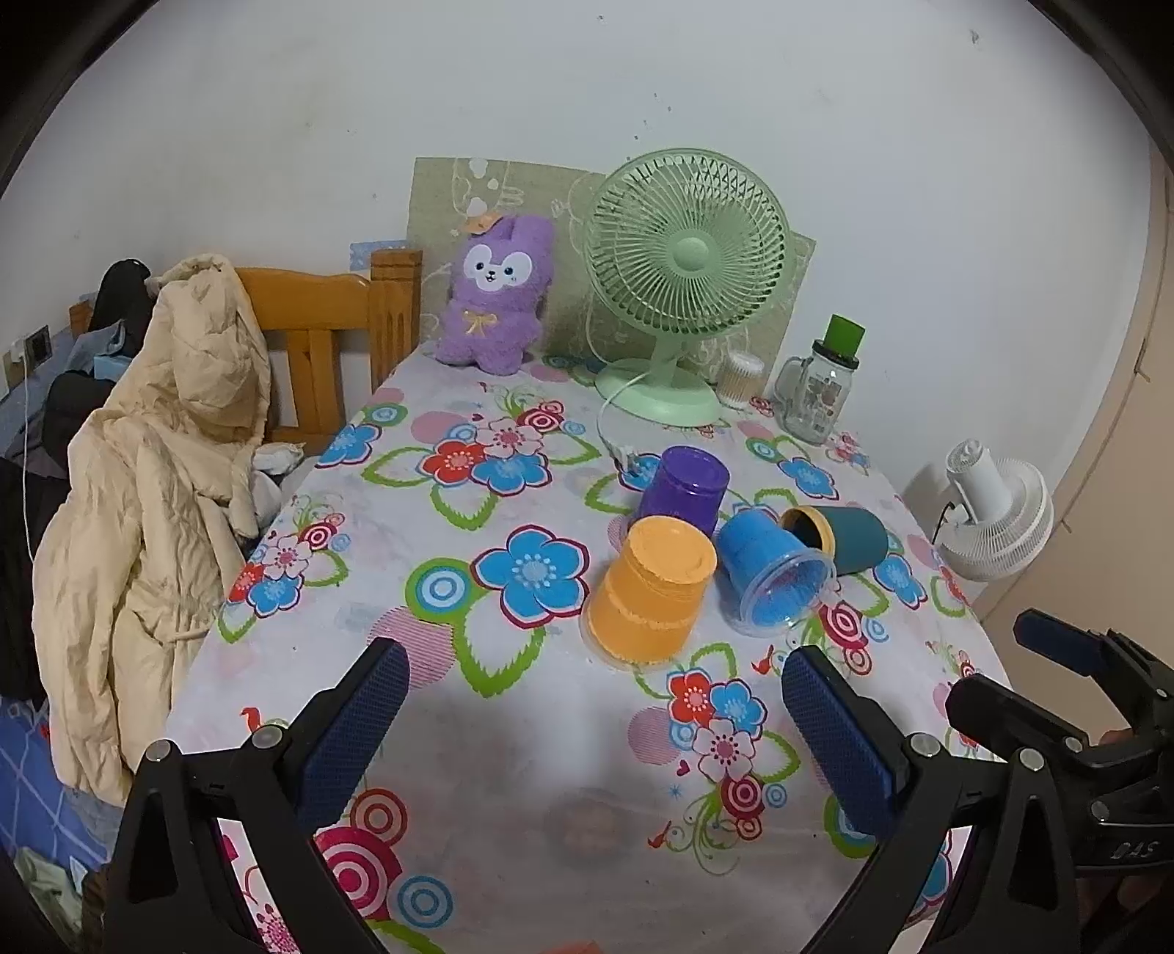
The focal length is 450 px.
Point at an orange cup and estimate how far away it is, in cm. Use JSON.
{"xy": [642, 614], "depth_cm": 24.7}
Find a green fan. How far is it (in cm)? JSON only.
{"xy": [687, 249], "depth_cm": 37.3}
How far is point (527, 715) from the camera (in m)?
0.236
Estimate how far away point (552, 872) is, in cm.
16.7
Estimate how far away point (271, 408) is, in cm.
66.6
